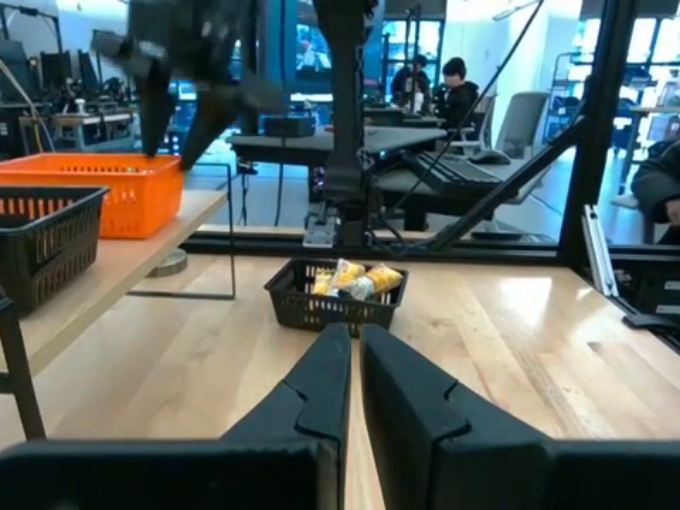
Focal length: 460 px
**From where this photo was taken, how far away is the surface at 361,23?**
Maybe 0.622 m.

**What depth would a depth sensor at the camera report for the surface at 587,216?**
It's 0.745 m away.

**Which one's further back, the surface at 26,245 or the surface at 153,121?**
The surface at 153,121 is the more distant one.

**What's the range from the camera to the surface at 473,187?**
I'd say 0.952 m.

**Along the optical axis, what's the offset from the surface at 327,400 to the surface at 560,350?**
Roughly 0.462 m.

**Find the real distance, not the image one, between the surface at 361,23 and the surface at 587,216.**
About 0.455 m apart.

